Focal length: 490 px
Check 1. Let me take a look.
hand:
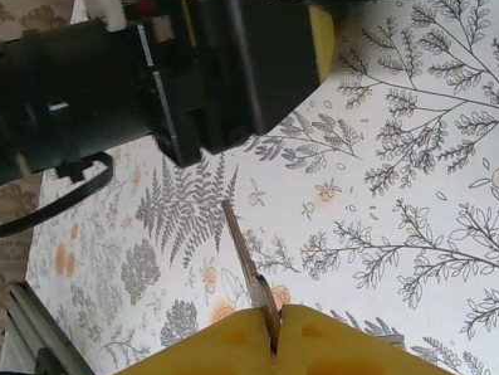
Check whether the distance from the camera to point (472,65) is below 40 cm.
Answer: yes
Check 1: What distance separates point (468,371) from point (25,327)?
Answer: ~64.8 cm
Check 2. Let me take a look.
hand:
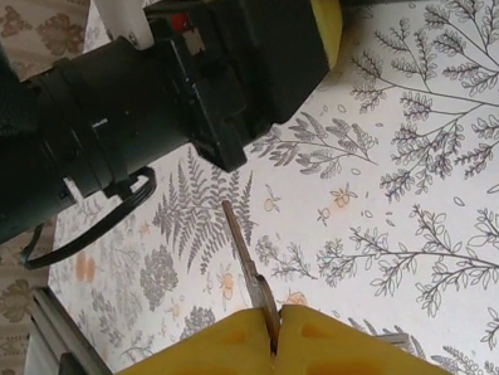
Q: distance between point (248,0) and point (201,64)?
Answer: ~3.3 cm
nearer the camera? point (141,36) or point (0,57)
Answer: point (0,57)
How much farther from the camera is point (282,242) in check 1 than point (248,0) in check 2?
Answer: 9.4 cm
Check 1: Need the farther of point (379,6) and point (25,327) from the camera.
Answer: point (25,327)
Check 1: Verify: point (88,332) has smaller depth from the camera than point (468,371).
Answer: no
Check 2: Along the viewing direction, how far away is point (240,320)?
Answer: ~8.6 cm
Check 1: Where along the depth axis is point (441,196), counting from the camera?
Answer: ~21.0 cm
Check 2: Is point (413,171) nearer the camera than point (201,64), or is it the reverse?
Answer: point (201,64)
